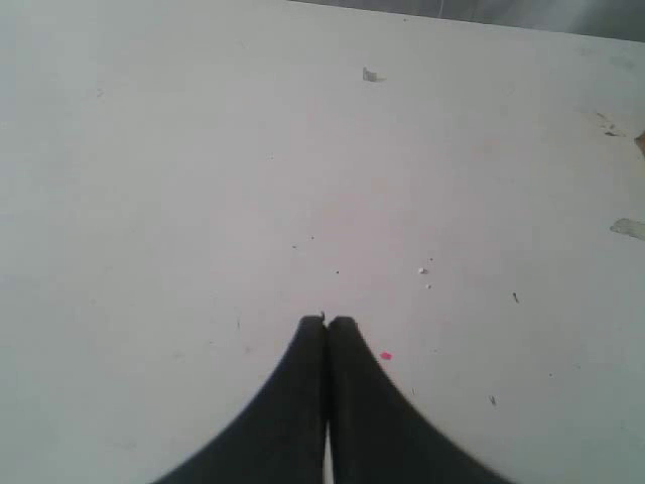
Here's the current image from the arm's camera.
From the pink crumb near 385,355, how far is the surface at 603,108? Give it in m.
About 0.38 metres.
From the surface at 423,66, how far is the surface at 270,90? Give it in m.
About 0.17 metres.
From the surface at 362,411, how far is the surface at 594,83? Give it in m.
About 0.56 metres.
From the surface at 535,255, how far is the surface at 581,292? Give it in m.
About 0.04 metres.
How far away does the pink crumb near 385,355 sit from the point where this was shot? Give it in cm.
About 26 centimetres.
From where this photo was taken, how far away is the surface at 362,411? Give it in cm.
About 8 centimetres.
